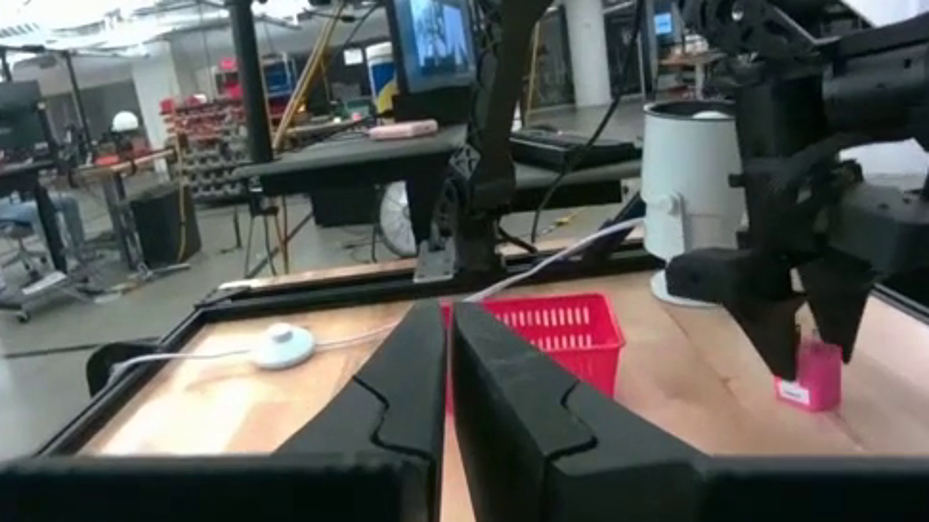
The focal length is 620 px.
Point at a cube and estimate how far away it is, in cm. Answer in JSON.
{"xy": [811, 379], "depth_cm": 44.2}
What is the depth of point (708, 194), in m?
0.603
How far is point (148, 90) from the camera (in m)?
4.531
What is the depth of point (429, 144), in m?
1.114
